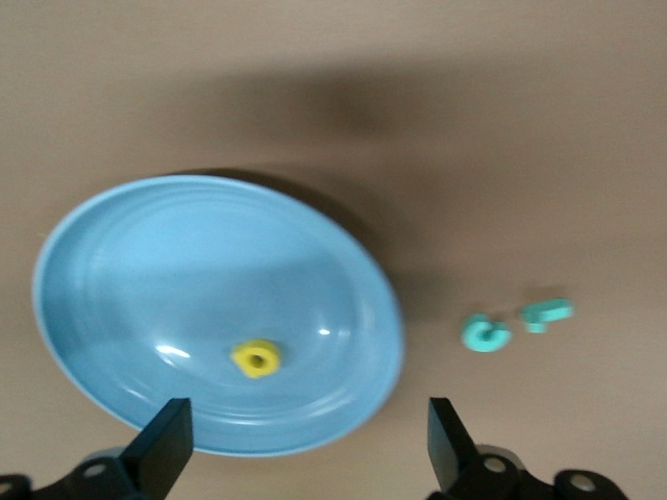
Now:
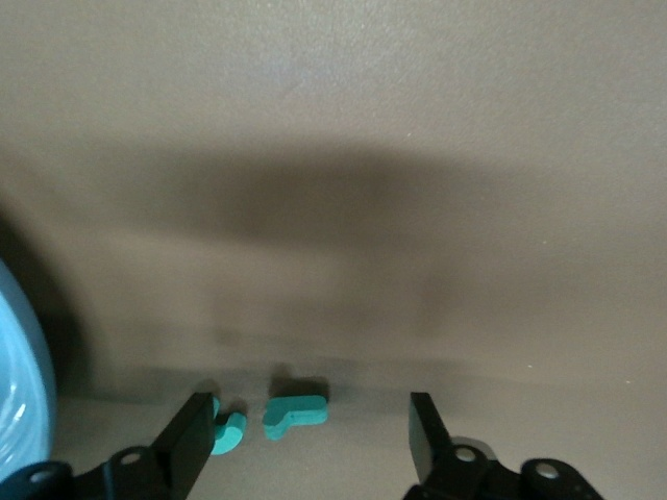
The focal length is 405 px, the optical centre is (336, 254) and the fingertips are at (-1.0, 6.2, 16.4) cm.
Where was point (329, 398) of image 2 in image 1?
[569, 297]
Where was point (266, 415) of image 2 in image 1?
[524, 317]
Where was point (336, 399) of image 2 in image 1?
[575, 297]
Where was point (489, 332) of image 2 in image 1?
out of view
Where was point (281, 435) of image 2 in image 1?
[543, 328]
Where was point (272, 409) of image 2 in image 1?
[527, 313]
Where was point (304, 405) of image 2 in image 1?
[550, 306]
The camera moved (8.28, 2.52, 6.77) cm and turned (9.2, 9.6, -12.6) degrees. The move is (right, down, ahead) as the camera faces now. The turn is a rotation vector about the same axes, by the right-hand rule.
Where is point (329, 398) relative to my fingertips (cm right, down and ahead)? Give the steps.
In image 1: (569, 297)
Lens distortion: small
Corrected for the turn = (569, 297) rotated by (-9.2, -9.6, 12.6) degrees = (472, 400)
Shift in x = 472 - 329 = 143 px
Pixels from centre = 472 - 336 = 136 px
Depth = (focal length · move right - pixels from centre · move ahead) / shift = (405 · 8.28 - 136 · 6.77) / 143 = (3353.4 - 920.72) / 143 = 2432.68 / 143 = 17.0 cm
Right of the camera = (x - centre x) · depth / focal length = (329 - 336) · 17.0 / 405 = -0.3 cm
Down from the camera = (y - centre y) · depth / focal length = (398 - 254) · 17.0 / 405 = 6.0 cm
Offset = (right, down, depth) - fingertips = (-0.3, 6.0, 17.0) - (-1.0, 6.2, 16.4) = (0.7, -0.2, 0.6) cm
Would closing now pinch that exact spot? maybe
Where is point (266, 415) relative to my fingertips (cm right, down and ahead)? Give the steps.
In image 1: (524, 317)
Lens distortion: small
Corrected for the turn = (524, 317) rotated by (-9.2, -9.6, 12.6) degrees = (429, 412)
Shift in x = 429 - 266 = 163 px
Pixels from centre = 429 - 336 = 93 px
Depth = (focal length · move right - pixels from centre · move ahead) / shift = (405 · 8.28 - 93 · 6.77) / 163 = (3353.4 - 629.61) / 163 = 2723.79 / 163 = 16.7 cm
Right of the camera = (x - centre x) · depth / focal length = (266 - 336) · 16.7 / 405 = -2.9 cm
Down from the camera = (y - centre y) · depth / focal length = (415 - 254) · 16.7 / 405 = 6.6 cm
Offset = (right, down, depth) - fingertips = (-2.9, 6.6, 16.7) - (-1.0, 6.2, 16.4) = (-1.9, 0.4, 0.3) cm
Would closing now pinch that exact spot? yes
